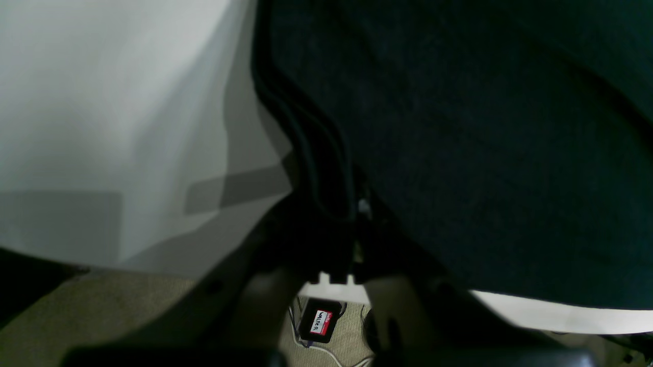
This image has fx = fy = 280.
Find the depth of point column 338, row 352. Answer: 99.8 centimetres or so.
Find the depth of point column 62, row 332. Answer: 75.6 centimetres or so.
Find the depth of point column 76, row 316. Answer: 75.8 centimetres or so.
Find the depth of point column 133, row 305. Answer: 78.6 centimetres or so.
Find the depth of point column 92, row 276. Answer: 75.0 centimetres or so.
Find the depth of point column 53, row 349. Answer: 75.7 centimetres or so.
